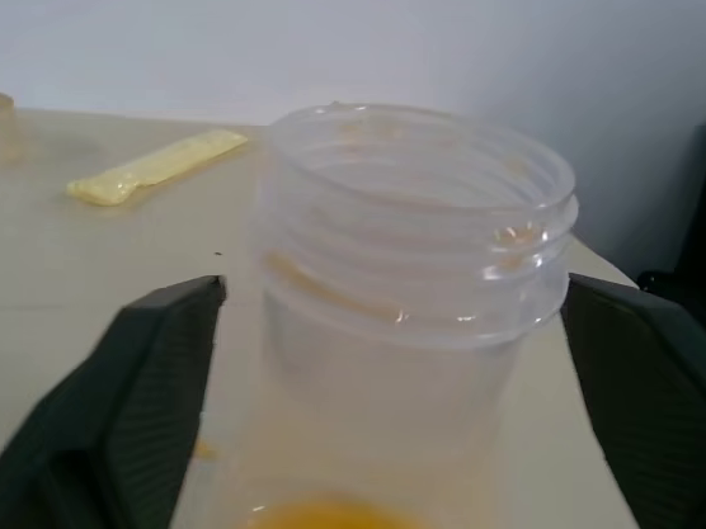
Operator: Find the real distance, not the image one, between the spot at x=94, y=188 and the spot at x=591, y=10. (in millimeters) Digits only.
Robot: 744
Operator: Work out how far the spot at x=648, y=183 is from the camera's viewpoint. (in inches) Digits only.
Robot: 34
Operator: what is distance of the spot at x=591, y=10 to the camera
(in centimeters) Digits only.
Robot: 75
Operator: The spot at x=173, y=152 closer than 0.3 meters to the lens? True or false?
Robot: false
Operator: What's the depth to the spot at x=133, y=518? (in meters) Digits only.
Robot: 0.06
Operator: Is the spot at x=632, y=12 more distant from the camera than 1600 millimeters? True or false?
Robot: false
